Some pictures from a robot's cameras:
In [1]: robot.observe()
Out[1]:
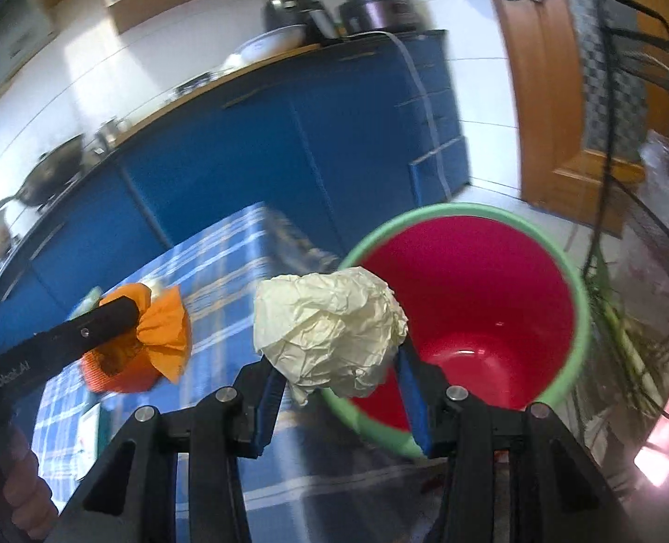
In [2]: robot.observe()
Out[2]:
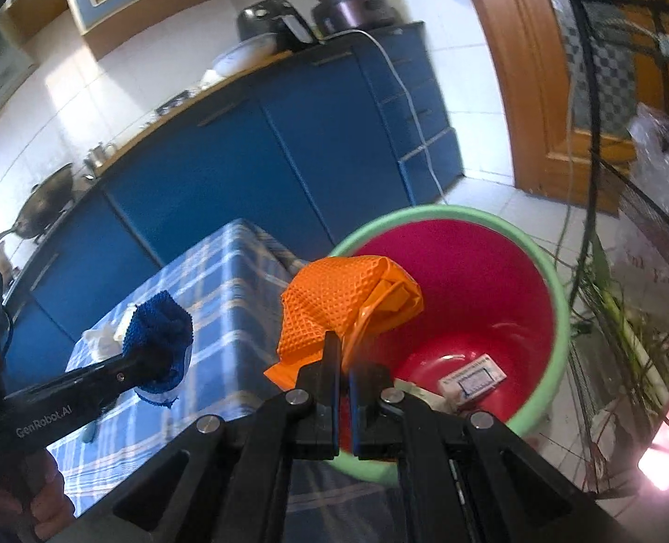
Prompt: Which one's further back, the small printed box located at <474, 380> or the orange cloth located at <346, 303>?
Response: small printed box

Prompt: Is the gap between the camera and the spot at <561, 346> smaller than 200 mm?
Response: yep

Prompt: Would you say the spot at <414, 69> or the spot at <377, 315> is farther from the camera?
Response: spot at <414, 69>

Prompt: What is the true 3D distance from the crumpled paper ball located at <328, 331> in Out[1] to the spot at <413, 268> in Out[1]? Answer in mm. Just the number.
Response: 262

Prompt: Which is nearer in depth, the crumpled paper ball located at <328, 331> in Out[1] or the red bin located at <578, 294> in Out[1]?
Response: crumpled paper ball

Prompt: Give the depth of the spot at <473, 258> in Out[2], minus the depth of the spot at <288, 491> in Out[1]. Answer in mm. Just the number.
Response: 146

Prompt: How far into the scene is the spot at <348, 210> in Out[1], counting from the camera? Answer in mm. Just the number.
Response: 944

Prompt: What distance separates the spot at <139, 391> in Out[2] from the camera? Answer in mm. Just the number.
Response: 145

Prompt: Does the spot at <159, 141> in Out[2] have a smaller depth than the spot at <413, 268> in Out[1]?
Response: nope

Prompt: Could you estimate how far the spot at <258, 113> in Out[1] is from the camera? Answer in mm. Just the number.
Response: 646

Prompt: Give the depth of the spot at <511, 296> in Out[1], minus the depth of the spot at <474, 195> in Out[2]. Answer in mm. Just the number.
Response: -828

